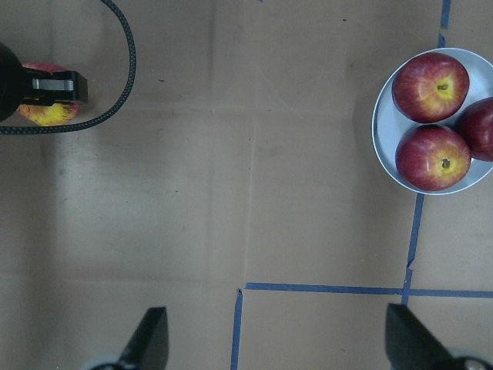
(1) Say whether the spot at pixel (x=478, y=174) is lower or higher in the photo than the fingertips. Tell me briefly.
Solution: In the photo, the spot at pixel (x=478, y=174) appears higher than the fingertips.
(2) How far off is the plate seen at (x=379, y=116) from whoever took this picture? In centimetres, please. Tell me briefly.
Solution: Estimated at 45.7 cm.
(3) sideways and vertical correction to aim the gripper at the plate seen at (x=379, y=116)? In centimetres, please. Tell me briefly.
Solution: Shift it 15.5 cm right and 11.9 cm up.
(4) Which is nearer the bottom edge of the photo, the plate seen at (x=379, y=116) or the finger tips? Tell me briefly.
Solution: The finger tips are closer to the bottom edge than the plate seen at (x=379, y=116).
